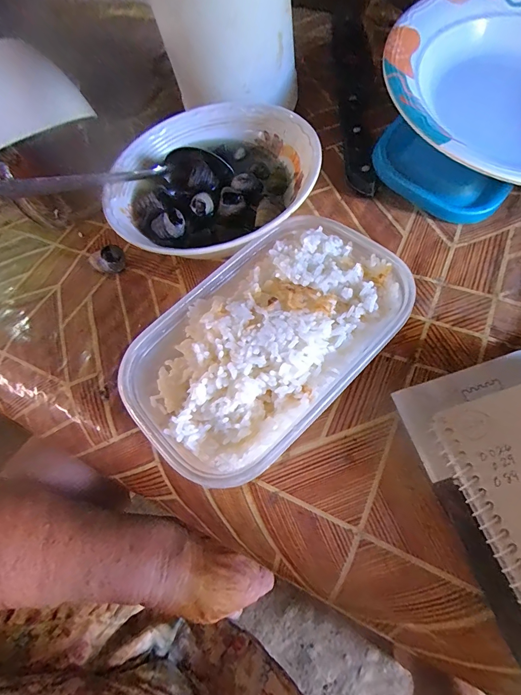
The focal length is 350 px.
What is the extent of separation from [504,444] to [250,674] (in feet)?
1.367

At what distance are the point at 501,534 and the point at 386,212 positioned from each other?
0.765 ft

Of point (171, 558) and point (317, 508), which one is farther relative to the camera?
point (171, 558)

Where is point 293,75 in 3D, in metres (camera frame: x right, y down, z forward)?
(0.032, -0.259, 0.332)

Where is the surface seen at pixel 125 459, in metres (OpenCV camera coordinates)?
(-0.091, 0.076, 0.239)

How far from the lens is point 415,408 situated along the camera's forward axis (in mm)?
206

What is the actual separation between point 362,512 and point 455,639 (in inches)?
2.76

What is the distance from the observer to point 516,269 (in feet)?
0.815

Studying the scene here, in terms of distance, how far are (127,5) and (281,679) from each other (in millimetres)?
883

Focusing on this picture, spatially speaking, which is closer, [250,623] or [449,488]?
[449,488]

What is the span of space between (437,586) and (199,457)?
0.137m

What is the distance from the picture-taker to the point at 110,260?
290 mm

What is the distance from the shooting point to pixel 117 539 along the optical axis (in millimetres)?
251

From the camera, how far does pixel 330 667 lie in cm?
56.9

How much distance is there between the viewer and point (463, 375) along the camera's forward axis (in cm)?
21.2

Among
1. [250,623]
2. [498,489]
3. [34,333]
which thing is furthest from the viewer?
[250,623]

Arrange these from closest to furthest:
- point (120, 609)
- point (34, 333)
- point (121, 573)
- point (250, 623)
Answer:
point (121, 573) < point (34, 333) < point (120, 609) < point (250, 623)

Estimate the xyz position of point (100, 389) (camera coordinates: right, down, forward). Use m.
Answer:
(-0.115, 0.030, 0.254)

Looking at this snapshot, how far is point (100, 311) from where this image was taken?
0.287 m

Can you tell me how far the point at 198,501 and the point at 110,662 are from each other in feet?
0.748

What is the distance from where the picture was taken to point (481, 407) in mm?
194

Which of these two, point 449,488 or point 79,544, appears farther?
point 79,544

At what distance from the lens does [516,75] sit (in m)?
0.291
